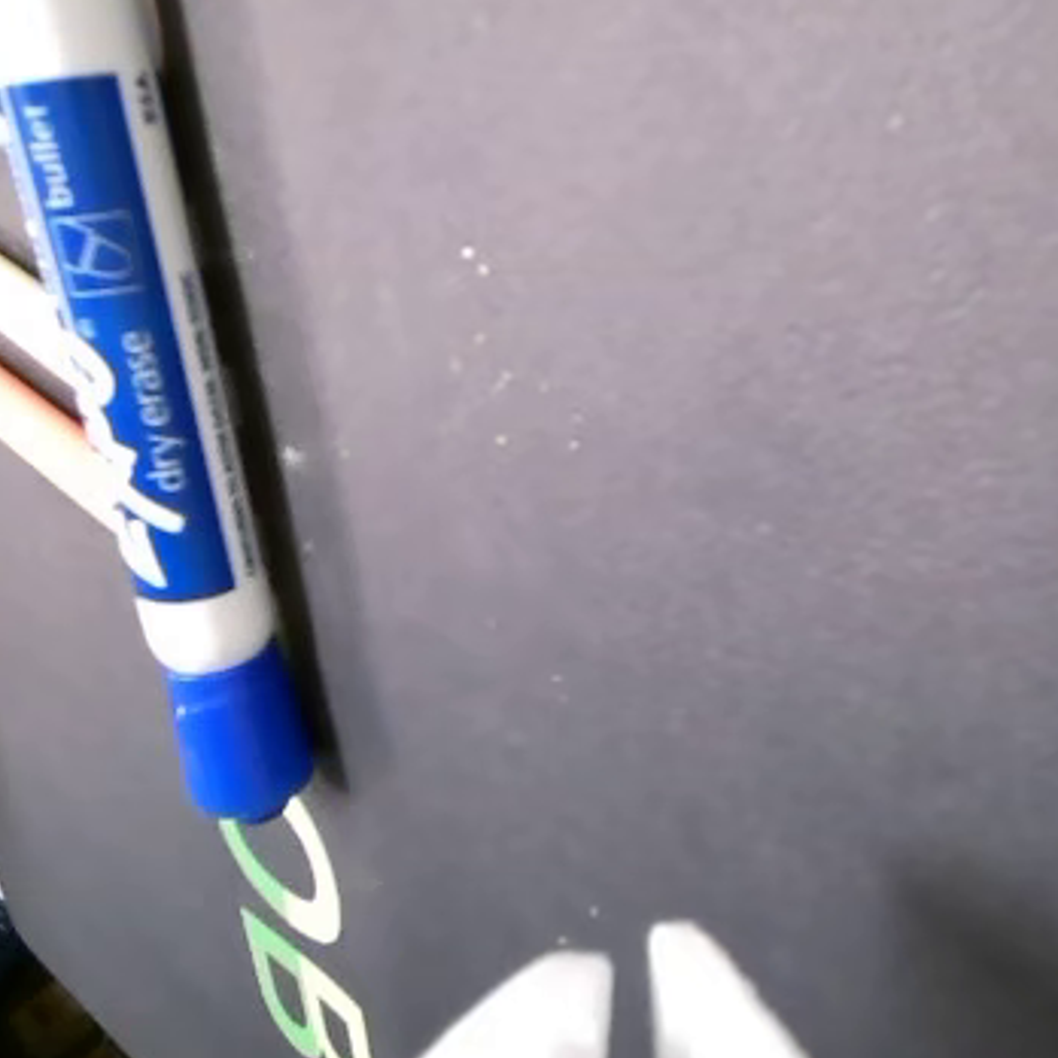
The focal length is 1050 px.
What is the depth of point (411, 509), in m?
0.122
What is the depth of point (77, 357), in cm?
12.5
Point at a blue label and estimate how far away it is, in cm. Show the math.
Position in the image: (77, 168)
Edges: (58, 82), (177, 601)
Apparent size = sqrt((177 - 58)**2 + (601 - 82)**2) = 532 px
True size ~ 6.2 cm
Depth = focal length * true size / apparent size = 1050 * 6.2 / 532 = 12.2 cm
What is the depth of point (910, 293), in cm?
7.4
